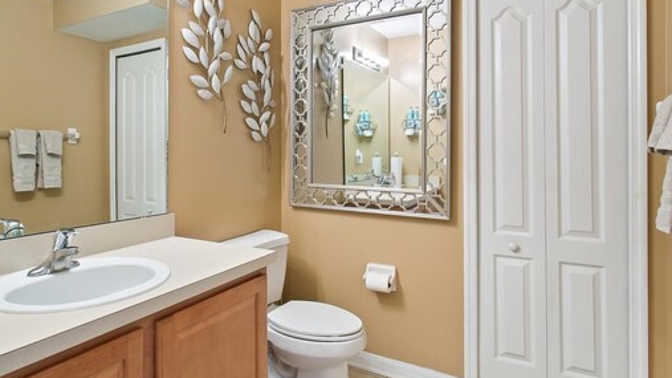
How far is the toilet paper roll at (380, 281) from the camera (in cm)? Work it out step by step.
Endpoints: (364, 280), (393, 284)
Real span ≈ 15.9 cm
Span in pixels = √((393 - 364)² + (284 - 280)²) = 29 px
Focal length ≈ 380 px
Distance from the camera = focal length · real span / span in pixels = 380 · 15.9 / 29 = 208.3 cm
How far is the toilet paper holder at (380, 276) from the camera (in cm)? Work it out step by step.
Endpoints: (363, 277), (396, 277)
Real span ≈ 18.9 cm
Span in pixels = 396 - 363 = 33 px
Distance from the camera = focal length · real span / span in pixels = 380 · 18.9 / 33 = 217.6 cm
